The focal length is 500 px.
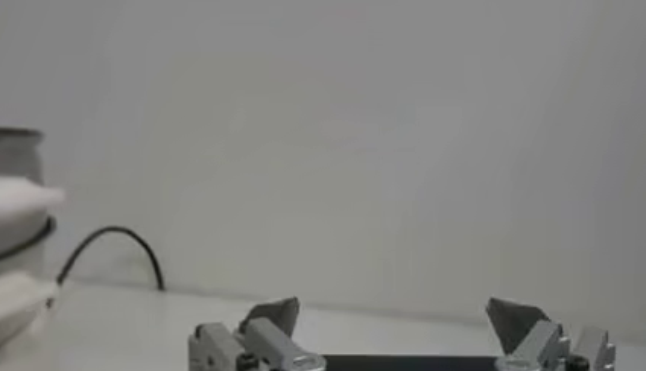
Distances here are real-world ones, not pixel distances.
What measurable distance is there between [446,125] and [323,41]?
0.159 m

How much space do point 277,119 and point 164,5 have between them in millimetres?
191

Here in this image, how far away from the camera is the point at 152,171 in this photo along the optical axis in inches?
24.80

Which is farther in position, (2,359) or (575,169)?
(575,169)

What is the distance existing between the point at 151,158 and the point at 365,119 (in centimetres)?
27.4

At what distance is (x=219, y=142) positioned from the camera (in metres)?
0.597

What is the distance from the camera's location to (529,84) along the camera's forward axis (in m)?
0.476

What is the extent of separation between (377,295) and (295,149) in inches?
7.48

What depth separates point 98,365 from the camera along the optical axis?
478 mm

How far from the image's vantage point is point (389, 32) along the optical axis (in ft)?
1.673

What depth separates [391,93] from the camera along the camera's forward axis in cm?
52.1

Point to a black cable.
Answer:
[113,228]

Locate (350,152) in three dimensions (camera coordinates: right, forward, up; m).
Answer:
(0.031, 0.546, 0.036)

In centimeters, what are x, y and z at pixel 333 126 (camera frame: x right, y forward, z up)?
(1.3, 54.8, 6.4)

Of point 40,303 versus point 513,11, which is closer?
point 40,303

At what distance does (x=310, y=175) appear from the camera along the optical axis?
22.24 inches

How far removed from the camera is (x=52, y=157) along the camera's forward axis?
686mm

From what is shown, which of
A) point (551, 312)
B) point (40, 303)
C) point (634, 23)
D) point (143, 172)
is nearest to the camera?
point (40, 303)
